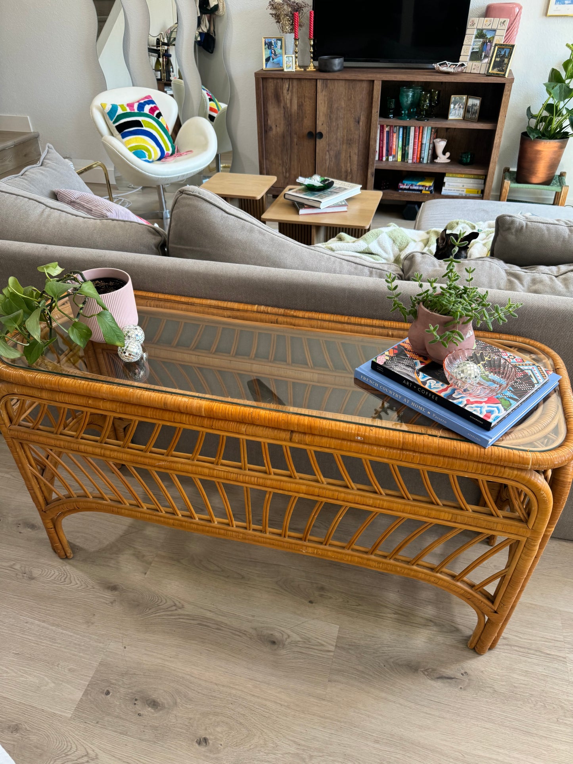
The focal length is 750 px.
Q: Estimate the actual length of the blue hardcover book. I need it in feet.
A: 1.2
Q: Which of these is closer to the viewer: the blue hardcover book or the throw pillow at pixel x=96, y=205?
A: blue hardcover book
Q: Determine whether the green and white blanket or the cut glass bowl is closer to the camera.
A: cut glass bowl
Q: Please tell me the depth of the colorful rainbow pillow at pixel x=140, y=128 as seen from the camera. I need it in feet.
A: 13.7
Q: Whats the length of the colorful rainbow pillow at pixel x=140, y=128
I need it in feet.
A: 1.6
